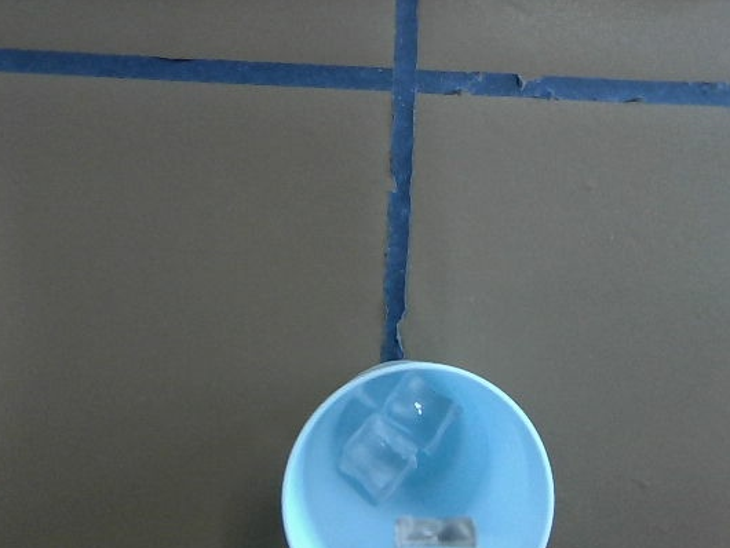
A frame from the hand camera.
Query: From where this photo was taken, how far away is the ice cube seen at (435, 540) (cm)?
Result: Close to 15.0 cm.
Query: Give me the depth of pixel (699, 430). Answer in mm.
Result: 263 mm or so.
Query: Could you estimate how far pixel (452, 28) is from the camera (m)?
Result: 0.264 m.
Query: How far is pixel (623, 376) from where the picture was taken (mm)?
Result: The depth is 263 mm.
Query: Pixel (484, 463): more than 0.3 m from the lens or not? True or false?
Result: False.
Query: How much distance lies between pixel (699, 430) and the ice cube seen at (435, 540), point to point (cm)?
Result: About 16.6 cm apart.
